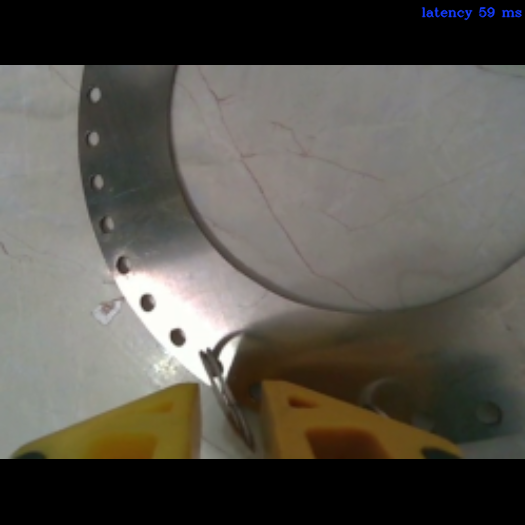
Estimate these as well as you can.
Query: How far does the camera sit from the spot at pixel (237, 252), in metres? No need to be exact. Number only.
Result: 0.10
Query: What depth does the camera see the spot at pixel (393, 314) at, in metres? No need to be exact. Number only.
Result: 0.09
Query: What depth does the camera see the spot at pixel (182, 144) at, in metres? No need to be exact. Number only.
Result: 0.10
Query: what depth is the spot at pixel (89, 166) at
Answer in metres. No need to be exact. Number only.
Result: 0.11
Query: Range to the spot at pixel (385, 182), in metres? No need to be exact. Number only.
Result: 0.09
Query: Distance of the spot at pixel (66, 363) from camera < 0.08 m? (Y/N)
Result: N
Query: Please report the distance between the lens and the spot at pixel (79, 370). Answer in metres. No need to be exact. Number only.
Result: 0.12
